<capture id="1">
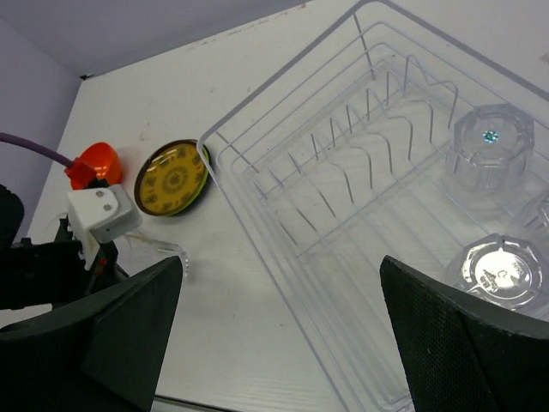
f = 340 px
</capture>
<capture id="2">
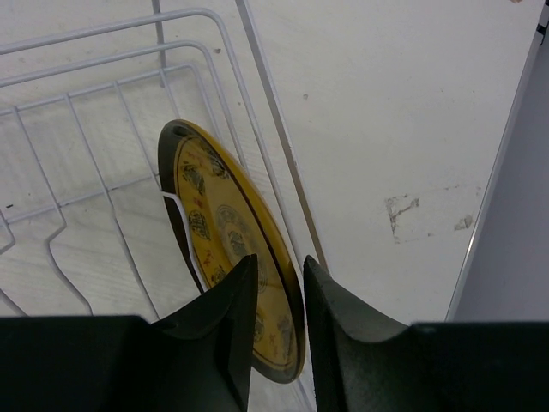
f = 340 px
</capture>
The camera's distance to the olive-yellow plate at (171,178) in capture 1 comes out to 0.601 meters.
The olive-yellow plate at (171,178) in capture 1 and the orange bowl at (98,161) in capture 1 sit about 0.196 meters from each other.
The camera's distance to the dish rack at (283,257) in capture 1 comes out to 0.470 meters.
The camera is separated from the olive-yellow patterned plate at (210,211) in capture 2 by 0.212 meters.
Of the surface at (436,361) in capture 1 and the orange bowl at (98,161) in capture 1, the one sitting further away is the orange bowl at (98,161) in capture 1.
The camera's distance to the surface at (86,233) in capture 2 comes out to 0.236 meters.
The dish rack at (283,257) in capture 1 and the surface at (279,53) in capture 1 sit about 0.388 meters from each other.
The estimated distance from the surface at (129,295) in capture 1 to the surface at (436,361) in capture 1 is 0.090 meters.
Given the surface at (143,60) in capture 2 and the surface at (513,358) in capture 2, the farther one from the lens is the surface at (143,60) in capture 2.
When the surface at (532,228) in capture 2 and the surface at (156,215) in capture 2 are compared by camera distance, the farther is the surface at (532,228) in capture 2.
